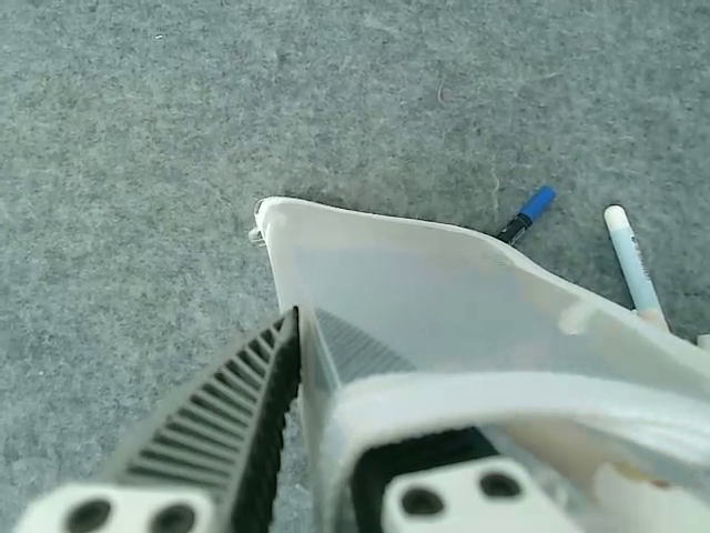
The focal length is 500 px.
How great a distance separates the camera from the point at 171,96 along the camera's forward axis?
0.972 ft

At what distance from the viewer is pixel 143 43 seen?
302 mm

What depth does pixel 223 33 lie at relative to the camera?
30.5cm

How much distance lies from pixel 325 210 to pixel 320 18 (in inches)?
5.02

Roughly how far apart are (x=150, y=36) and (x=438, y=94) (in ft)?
0.582

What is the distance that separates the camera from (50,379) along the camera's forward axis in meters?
0.265

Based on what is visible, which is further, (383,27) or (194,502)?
(383,27)

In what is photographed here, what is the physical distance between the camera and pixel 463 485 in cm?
7.5

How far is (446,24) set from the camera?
310 mm

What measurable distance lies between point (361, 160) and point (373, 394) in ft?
0.700

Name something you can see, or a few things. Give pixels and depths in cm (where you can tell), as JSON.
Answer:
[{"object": "translucent white pouch", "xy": [444, 294]}, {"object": "blue-capped pen", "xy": [529, 210], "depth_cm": 28.5}, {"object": "white pen", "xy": [630, 258], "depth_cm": 28.2}]

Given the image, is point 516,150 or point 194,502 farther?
point 516,150

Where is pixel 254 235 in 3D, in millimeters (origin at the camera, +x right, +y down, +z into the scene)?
(-57, -20, 282)

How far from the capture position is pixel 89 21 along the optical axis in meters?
0.305

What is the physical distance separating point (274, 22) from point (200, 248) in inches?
5.76

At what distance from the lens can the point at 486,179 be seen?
0.291m

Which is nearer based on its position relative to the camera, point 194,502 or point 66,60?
point 194,502

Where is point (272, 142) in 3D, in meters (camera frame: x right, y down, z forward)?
(-0.049, -0.075, 0.292)
